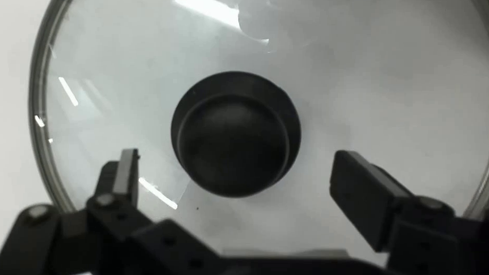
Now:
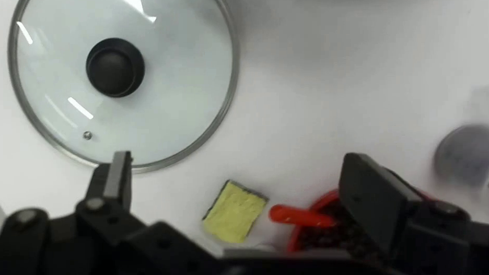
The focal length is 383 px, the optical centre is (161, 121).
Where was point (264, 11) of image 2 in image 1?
out of view
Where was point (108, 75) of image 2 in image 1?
[224, 151]
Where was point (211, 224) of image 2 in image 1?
out of view
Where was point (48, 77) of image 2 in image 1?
[106, 158]
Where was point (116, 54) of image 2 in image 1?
[239, 106]
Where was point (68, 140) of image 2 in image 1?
hidden
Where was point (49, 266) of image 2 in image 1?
on the gripper
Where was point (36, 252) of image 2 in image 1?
on the gripper
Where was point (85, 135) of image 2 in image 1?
hidden
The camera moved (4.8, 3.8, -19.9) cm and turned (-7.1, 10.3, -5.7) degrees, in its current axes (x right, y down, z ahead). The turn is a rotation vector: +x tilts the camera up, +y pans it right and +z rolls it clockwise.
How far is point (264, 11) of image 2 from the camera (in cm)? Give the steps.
Match in image 1: out of view, so can't triangulate
Depth ≈ 38.5 cm
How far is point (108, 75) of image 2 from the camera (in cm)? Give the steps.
Match in image 1: (224, 151)
Lens distortion: small
Corrected for the turn = (224, 151) rotated by (7.1, -10.3, 5.7) degrees = (154, 106)
Shift in x = 154 - 108 = 46 px
Pixels from centre = 154 - 161 = -7 px
Depth = (focal length * move right - pixels from centre * move ahead) / shift = (383 * 4.8 - (-7) * (-19.9)) / 46 = (1838.4 - 139.3) / 46 = 1699.1 / 46 = 36.9 cm
